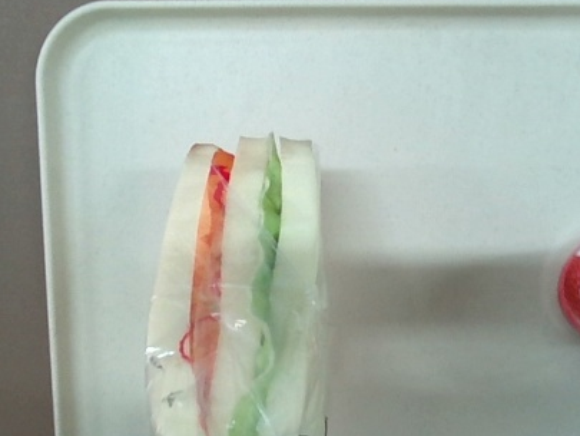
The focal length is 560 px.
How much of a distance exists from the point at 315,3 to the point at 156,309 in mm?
155

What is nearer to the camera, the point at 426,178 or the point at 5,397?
the point at 426,178

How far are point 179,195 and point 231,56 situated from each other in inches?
4.00

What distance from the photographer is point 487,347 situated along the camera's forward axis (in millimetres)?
257

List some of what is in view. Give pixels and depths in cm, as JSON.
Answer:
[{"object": "tray", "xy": [448, 125], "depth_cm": 24.9}, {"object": "sandwich", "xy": [235, 340], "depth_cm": 14.0}]

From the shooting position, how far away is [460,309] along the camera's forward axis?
0.256 metres

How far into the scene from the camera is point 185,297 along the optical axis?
147mm

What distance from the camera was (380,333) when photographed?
258 mm

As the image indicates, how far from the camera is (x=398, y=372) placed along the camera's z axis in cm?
25.9

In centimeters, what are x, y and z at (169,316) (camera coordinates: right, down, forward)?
(-3.2, 2.6, 14.4)

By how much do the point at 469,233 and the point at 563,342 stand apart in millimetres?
68

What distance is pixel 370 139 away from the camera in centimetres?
25.1

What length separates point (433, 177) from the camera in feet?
0.823

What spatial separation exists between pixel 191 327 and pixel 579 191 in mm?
190

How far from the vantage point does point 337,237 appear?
25.5cm

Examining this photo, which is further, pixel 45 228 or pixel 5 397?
pixel 5 397

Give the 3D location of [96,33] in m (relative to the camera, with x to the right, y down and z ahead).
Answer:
(-0.086, -0.081, 0.249)
